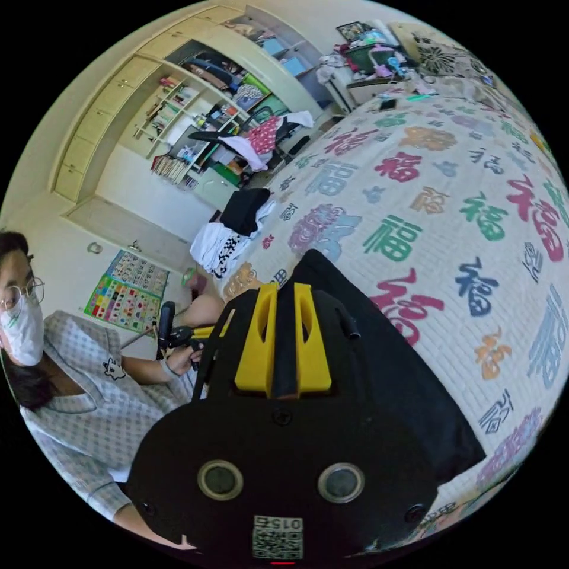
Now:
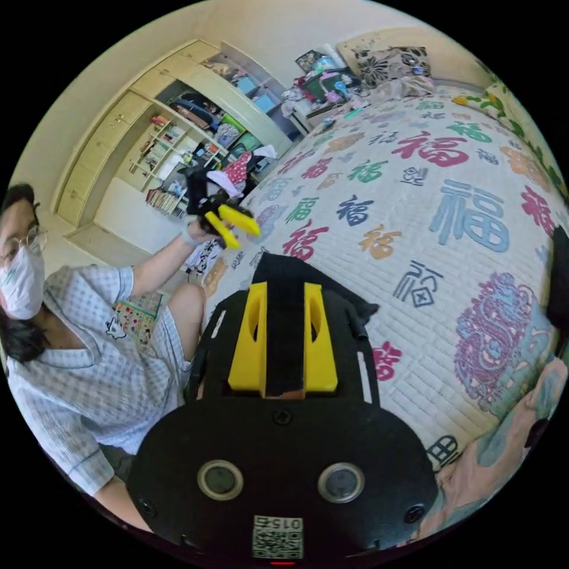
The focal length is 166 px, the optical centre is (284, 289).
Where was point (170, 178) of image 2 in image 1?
[179, 143]
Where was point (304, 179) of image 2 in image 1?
[382, 175]
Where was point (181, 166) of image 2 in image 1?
[192, 130]
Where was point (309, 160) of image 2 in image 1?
[380, 147]
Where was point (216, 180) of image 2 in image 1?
[236, 148]
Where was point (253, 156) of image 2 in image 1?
[286, 123]
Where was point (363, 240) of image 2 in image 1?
[480, 348]
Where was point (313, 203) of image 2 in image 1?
[414, 237]
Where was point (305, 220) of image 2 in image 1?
[403, 265]
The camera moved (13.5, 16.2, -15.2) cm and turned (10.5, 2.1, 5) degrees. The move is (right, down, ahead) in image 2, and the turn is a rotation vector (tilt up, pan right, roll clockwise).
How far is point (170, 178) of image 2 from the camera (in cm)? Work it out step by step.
Match in image 1: (179, 143)
Lens distortion: too large to triangulate
Estimated depth ≈ 184.4 cm
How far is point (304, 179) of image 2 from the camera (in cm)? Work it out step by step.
Match in image 1: (382, 175)
Lens distortion: too large to triangulate
Estimated depth ≈ 51.6 cm
